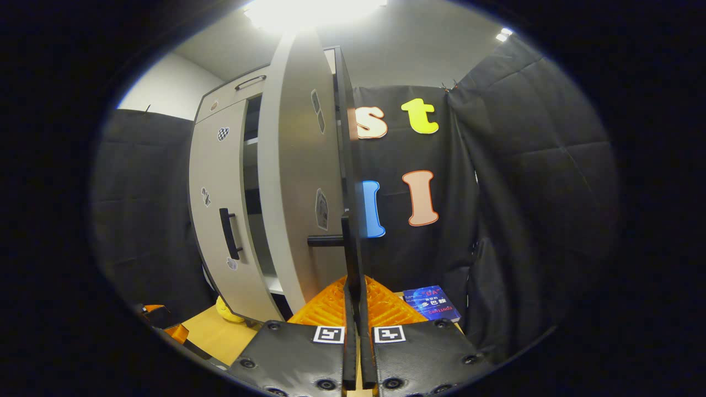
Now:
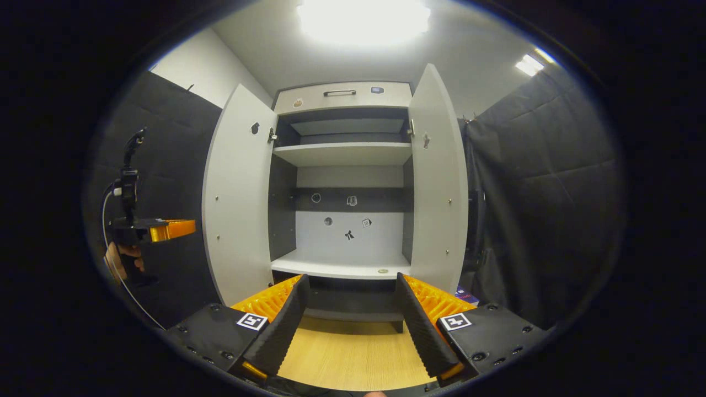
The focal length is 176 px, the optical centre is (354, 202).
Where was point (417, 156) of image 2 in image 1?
[335, 137]
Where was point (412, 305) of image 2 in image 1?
on the gripper
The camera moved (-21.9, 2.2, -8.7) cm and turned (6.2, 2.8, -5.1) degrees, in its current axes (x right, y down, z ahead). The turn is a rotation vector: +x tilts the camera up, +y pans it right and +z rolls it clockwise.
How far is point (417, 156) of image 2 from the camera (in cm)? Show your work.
Match in image 1: (335, 137)
Lens distortion: too large to triangulate
Depth by eye ≈ 45.3 cm
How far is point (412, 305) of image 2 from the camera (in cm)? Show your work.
Match in image 1: it moves with the camera, so can't triangulate
Depth by eye ≈ 9.3 cm
